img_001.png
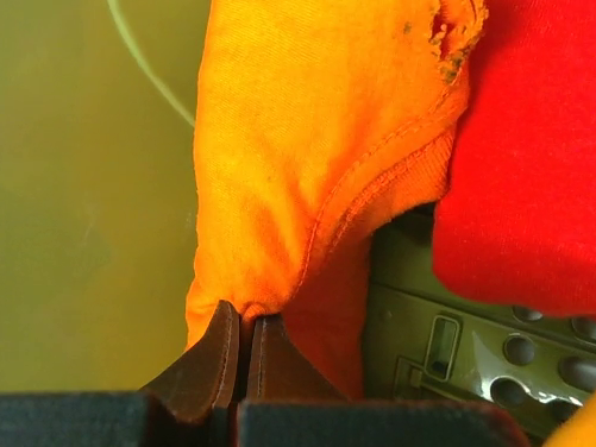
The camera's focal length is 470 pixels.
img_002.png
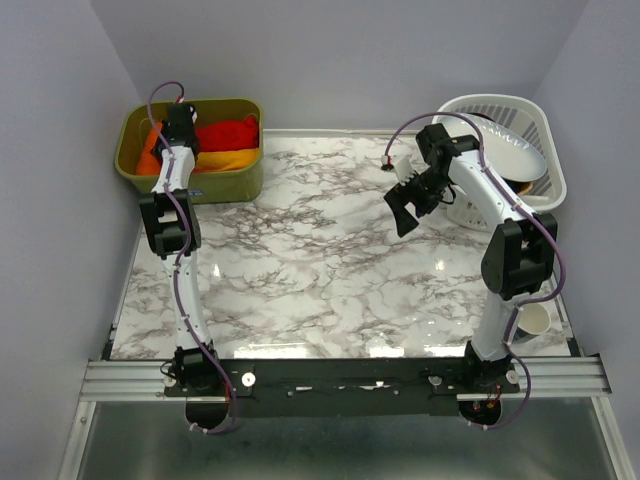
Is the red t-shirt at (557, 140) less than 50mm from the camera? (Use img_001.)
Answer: no
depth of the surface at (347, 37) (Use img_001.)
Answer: The camera is 110mm from the surface at (347, 37).
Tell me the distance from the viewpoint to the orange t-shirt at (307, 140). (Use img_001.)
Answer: The camera is 116mm from the orange t-shirt at (307, 140).
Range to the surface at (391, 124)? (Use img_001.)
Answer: Roughly 114mm.
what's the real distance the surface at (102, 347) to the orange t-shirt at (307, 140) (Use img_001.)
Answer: My estimate is 106mm.
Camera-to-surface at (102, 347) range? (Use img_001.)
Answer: It's about 160mm away.
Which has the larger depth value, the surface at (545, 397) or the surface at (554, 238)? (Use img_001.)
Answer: The surface at (545, 397) lies farther out.
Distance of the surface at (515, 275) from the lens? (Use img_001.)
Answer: 108mm from the camera.
